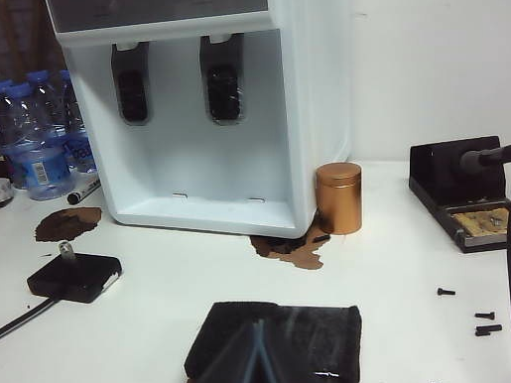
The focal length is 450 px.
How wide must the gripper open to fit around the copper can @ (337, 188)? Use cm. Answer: 4.4 cm or so.
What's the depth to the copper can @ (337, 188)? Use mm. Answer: That's 452 mm.
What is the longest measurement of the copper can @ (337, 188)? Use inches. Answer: That's around 2.9 in.
